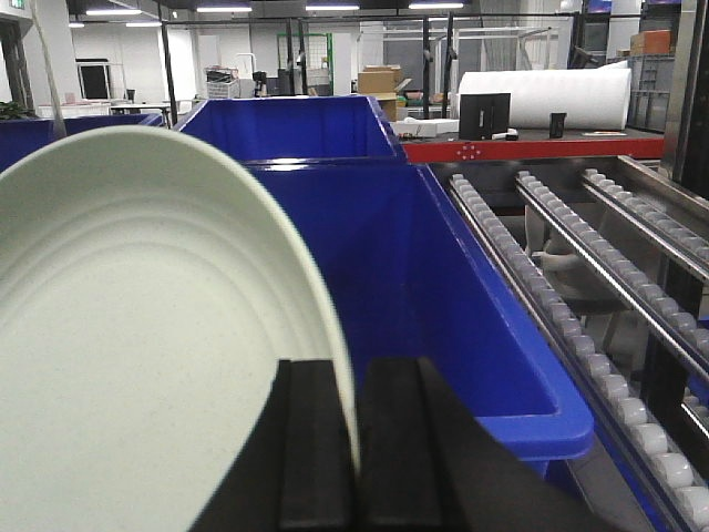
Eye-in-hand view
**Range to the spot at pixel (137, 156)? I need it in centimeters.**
Approx. 18.8cm.

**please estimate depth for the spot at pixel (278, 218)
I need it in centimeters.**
Approx. 15.3cm.

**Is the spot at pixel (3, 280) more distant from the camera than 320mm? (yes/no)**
No.

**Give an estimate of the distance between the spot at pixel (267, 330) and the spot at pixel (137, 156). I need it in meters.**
Approx. 0.075m.

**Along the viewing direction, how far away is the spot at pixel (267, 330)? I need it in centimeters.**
Approx. 17.6cm.

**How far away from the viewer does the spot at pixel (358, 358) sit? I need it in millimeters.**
Approx. 611mm.

